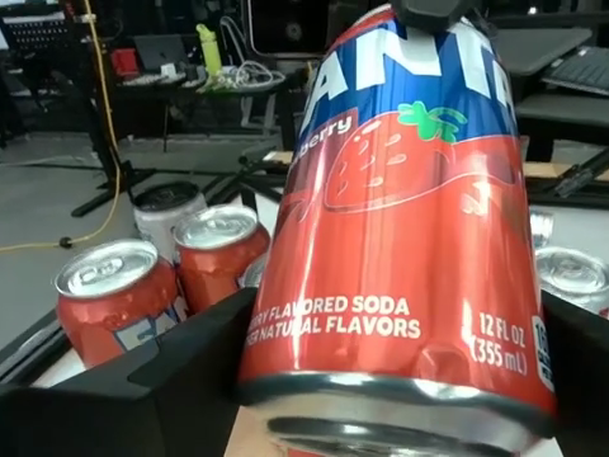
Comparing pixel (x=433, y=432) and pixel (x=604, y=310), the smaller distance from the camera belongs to pixel (x=433, y=432).
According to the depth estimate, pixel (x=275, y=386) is 70 mm from the camera.
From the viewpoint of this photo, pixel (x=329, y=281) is 75 mm away.
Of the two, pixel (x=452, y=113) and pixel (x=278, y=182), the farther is pixel (x=278, y=182).
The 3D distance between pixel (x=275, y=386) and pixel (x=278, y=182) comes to 670 mm.
